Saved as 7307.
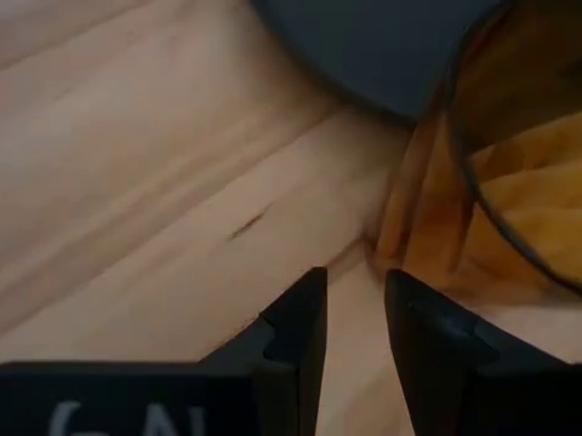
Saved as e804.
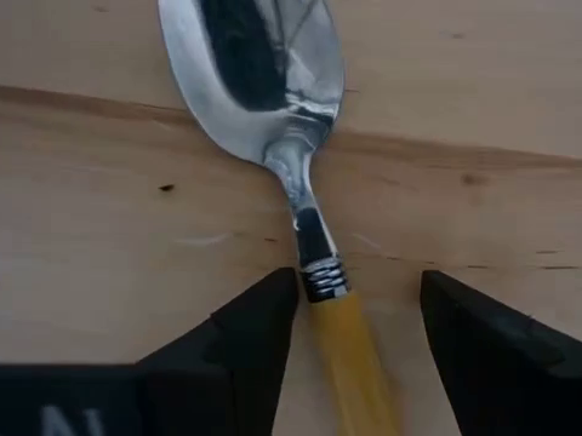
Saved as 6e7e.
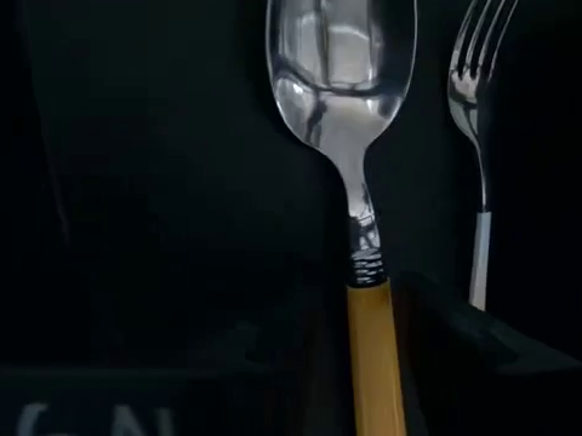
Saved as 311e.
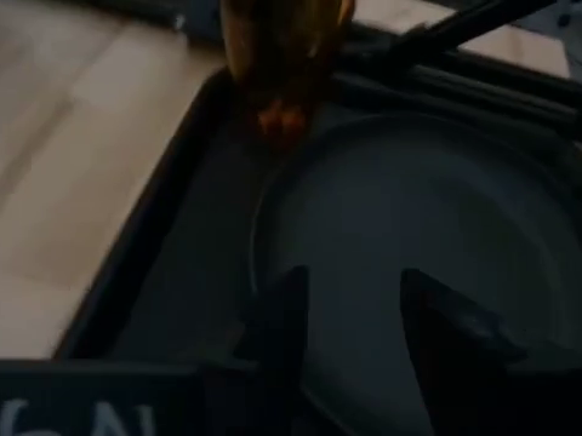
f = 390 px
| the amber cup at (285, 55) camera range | 10.5 inches |
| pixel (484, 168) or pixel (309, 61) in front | pixel (309, 61) |
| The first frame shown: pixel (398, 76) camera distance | 8.6 inches |
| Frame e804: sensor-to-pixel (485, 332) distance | 2.7 inches |
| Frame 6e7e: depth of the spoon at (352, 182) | 4.1 inches |
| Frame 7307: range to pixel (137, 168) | 7.5 inches |
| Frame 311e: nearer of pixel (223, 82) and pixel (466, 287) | pixel (466, 287) |
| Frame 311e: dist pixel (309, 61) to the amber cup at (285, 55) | 0.7 inches |
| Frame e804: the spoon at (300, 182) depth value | 3.8 inches |
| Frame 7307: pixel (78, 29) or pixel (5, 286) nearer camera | pixel (5, 286) |
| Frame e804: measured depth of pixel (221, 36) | 3.7 inches |
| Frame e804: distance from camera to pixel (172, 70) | 3.8 inches |
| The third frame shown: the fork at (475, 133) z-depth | 4.8 inches |
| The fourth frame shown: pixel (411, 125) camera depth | 12.7 inches |
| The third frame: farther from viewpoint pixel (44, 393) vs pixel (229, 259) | pixel (229, 259) |
